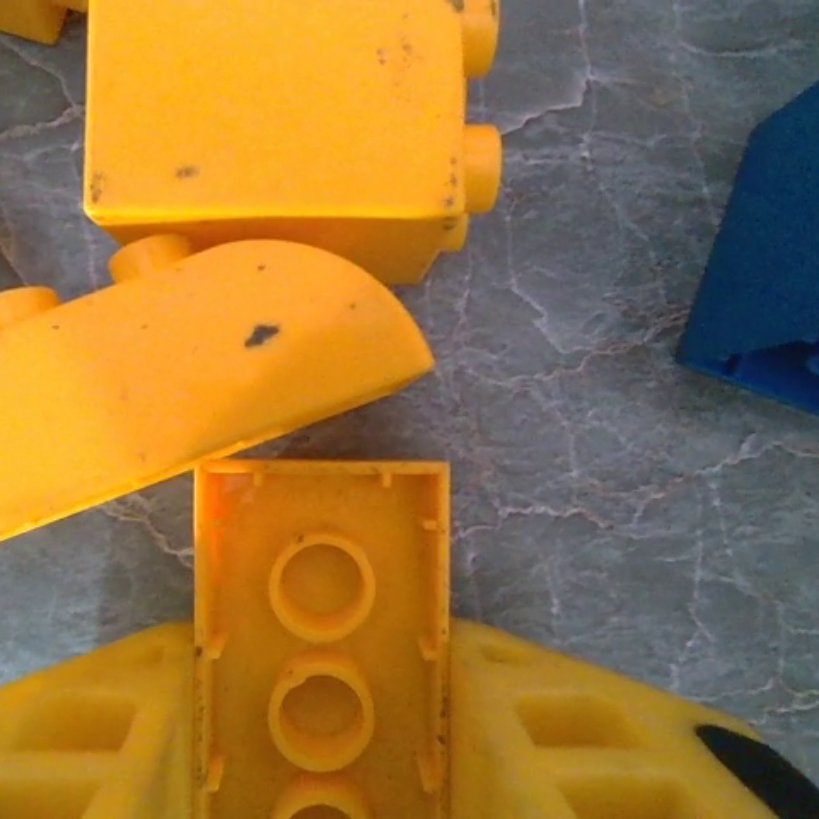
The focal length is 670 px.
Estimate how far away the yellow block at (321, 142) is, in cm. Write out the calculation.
Real span ≈ 4.3 cm
Edge pixels: (86, 142), (500, 142)
Span in the image = 500 - 86 = 414 px
Depth = focal length * real span / span in the image = 670 * 4.3 / 414 = 7.0 cm
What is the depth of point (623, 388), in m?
0.097
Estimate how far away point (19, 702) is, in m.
0.068
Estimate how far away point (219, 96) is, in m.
0.067
